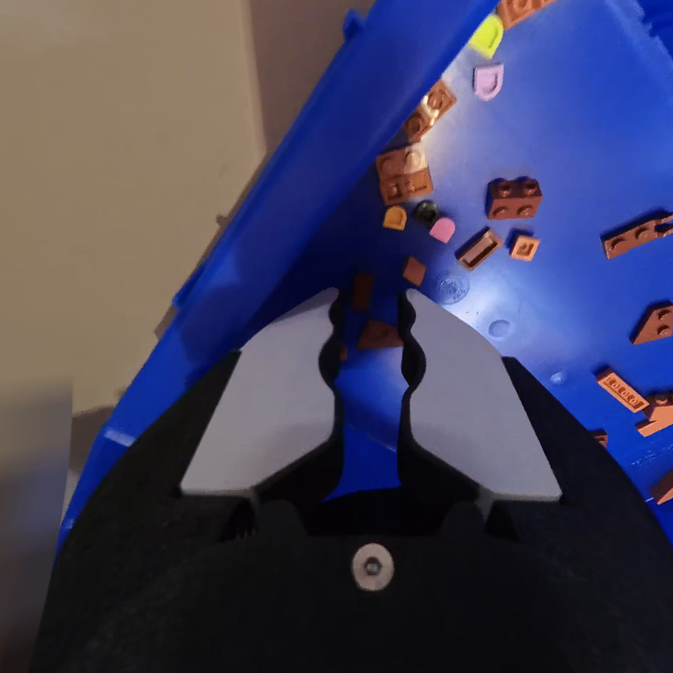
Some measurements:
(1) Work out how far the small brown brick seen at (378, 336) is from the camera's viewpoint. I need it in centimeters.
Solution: 15.2 cm.
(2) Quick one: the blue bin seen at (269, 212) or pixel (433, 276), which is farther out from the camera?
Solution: Pixel (433, 276).
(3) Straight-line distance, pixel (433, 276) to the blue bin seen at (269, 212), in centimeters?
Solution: 7.7 cm.
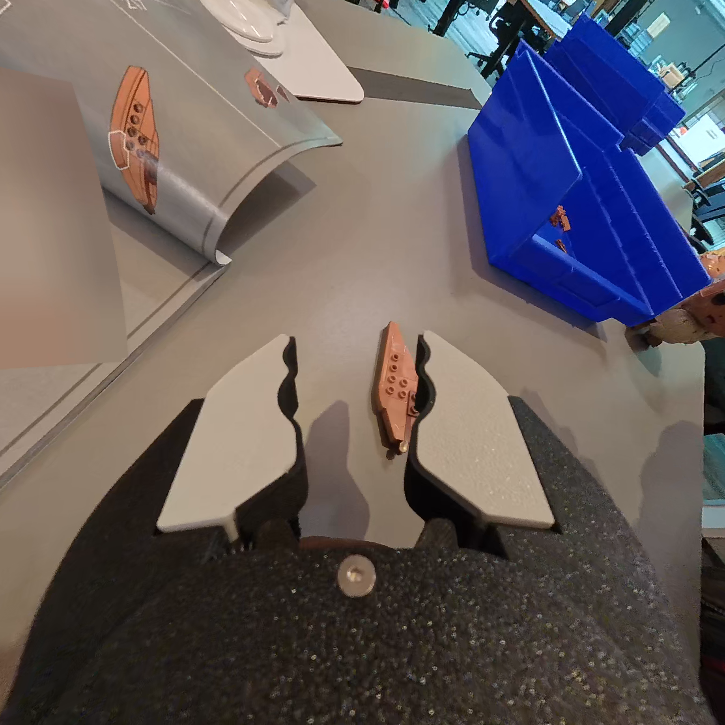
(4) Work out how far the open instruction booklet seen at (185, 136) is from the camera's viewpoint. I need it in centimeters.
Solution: 13.3 cm.
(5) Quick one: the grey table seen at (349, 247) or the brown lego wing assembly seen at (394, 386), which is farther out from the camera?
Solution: The grey table.
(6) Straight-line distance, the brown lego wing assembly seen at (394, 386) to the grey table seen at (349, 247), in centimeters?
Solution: 11.5 cm.
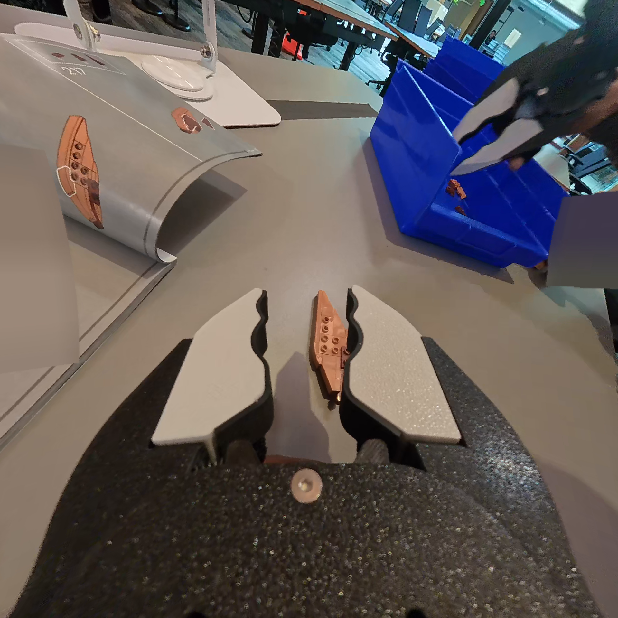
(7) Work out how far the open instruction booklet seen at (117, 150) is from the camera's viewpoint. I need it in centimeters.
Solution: 13.6 cm.
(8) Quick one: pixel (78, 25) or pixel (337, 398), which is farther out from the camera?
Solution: Pixel (78, 25).
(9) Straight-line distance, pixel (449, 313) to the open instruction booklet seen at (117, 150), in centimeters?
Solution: 29.8 cm.
